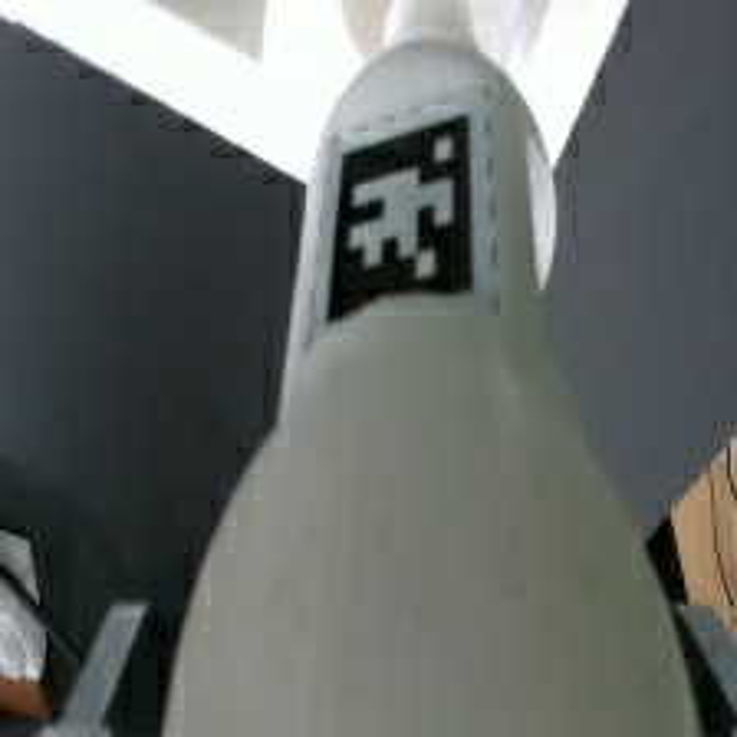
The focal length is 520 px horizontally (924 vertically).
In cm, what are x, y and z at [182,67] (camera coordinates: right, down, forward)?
(-6.0, -5.2, 16.4)

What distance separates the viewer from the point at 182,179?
22.2 centimetres

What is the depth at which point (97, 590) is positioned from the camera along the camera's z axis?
393mm

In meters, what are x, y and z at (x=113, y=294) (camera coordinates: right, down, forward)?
(-0.127, -0.019, 0.255)

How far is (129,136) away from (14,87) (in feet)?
0.15

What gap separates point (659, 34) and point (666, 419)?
0.13 metres

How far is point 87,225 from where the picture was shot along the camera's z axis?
23.6 cm

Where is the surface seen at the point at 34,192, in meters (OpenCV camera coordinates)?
(-0.150, -0.042, 0.230)

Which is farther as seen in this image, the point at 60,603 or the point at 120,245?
the point at 60,603

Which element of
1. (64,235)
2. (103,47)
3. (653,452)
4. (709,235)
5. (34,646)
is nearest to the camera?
(103,47)

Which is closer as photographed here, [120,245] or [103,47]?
[103,47]

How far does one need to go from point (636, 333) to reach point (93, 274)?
25.7cm

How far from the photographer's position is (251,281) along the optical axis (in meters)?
0.24

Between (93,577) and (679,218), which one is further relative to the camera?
(93,577)

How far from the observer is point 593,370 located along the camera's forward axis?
25.7 centimetres

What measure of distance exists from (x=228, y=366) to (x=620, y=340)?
7.66 inches

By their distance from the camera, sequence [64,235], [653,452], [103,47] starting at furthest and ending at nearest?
[653,452] > [64,235] > [103,47]

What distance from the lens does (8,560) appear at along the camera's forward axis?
35.5 cm

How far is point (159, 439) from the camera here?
0.997ft

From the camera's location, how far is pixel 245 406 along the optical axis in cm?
28.6

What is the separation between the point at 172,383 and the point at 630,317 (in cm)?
23.1

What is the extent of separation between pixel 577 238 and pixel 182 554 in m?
0.28

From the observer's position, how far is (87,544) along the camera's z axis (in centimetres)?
36.2
